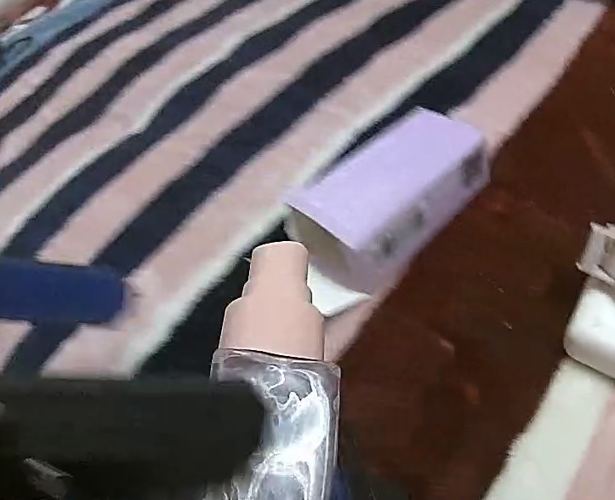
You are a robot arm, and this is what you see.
The spot at pixel [421, 163] vs the spot at pixel [519, 405]: how much deeper into the scene is the first (cm)? Round it.
~4 cm.
The spot at pixel [421, 163] and the spot at pixel [489, 146]: distance (cm)? Round it.
~7 cm.
The spot at pixel [209, 175] vs the spot at pixel [304, 469]: is the first one farther from the camera? Answer yes or no.
Yes.
Depth to the spot at pixel [458, 224], please. Use cm. Round it.
~22 cm.
